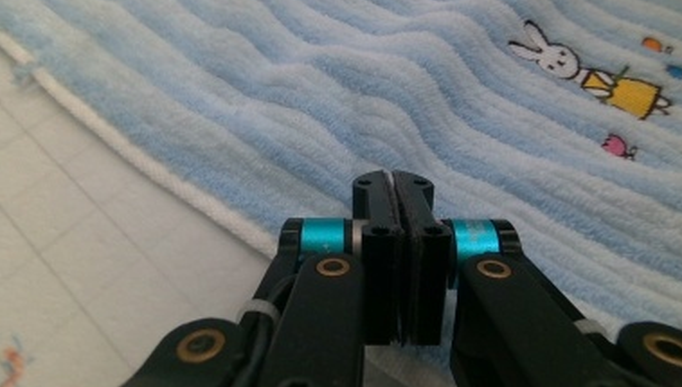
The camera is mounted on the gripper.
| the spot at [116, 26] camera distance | 16.8 centimetres |
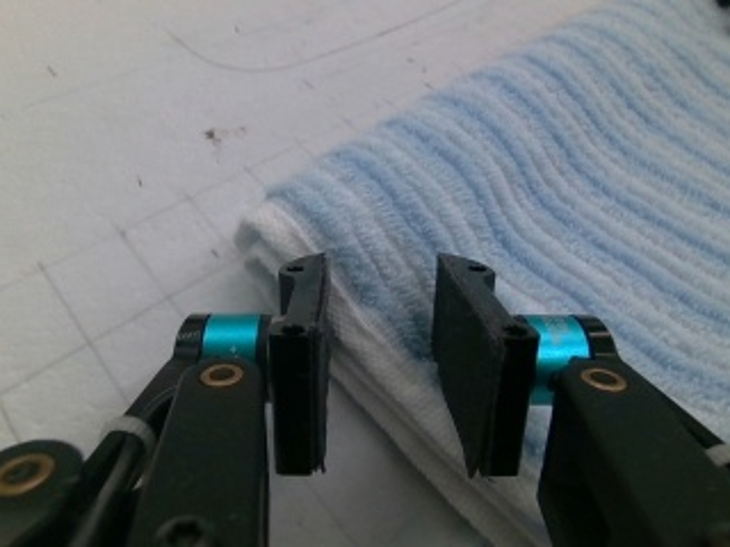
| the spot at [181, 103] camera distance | 15.4 centimetres |
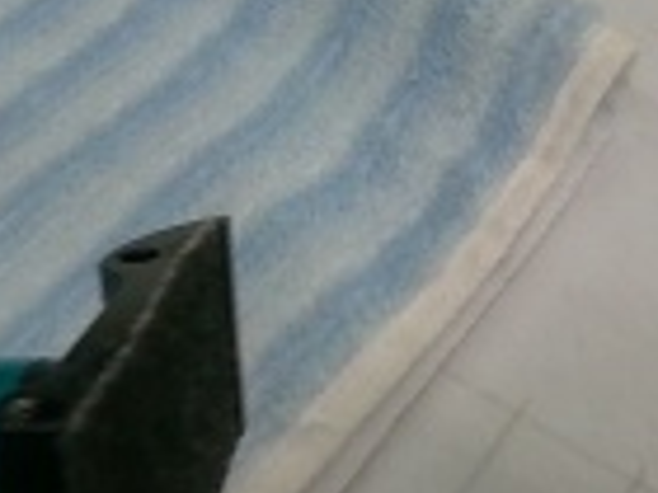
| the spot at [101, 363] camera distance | 8.1 centimetres |
